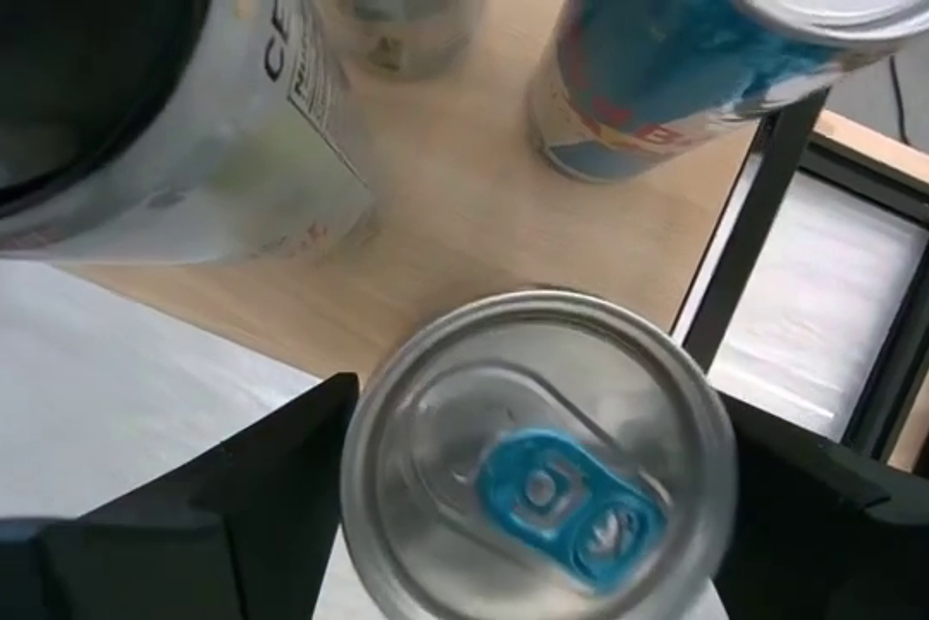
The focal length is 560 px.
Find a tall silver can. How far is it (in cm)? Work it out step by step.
Position in the image: (539, 465)
Endpoints: (346, 454), (733, 454)
Apparent span = 733 − 346 = 387 px
Actual span ≈ 5.4 cm
Depth = focal length × actual span ÷ apparent span = 560 × 5.4 ÷ 387 = 7.8 cm
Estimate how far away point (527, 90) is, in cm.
20.1
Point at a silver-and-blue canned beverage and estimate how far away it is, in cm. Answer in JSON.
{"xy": [664, 69], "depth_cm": 9.6}
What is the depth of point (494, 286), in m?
0.203
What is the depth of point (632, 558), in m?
0.075
